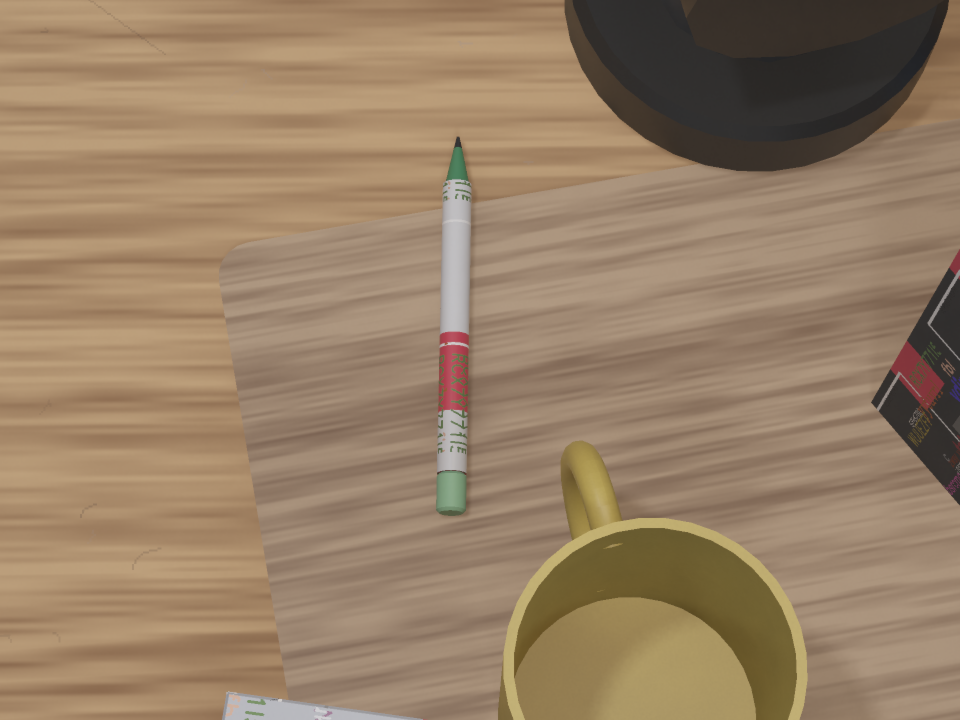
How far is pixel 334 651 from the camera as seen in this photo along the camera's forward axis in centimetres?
79.4

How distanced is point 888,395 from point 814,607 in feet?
0.243

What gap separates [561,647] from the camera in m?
0.791

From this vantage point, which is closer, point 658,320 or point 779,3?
point 779,3

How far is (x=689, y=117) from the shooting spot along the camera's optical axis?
81.5 cm

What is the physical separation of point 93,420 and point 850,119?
0.275m

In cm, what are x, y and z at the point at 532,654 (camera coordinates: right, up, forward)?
(1.7, -9.6, 79.0)

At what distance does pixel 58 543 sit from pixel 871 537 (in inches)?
10.64

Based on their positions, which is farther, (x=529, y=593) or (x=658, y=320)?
(x=658, y=320)

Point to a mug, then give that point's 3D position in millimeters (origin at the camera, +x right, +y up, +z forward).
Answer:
[648,621], at (55, -86, 794)

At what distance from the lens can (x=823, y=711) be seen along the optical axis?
0.790 m

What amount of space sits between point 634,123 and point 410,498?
0.152 metres

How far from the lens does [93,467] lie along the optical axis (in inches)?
32.05

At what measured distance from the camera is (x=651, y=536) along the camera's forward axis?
71.2 cm

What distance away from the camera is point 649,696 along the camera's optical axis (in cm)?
78.7

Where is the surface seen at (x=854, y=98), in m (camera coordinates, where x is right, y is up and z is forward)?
(0.126, 0.088, 0.816)

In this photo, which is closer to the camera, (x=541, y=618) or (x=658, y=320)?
(x=541, y=618)

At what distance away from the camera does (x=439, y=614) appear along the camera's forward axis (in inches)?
31.42
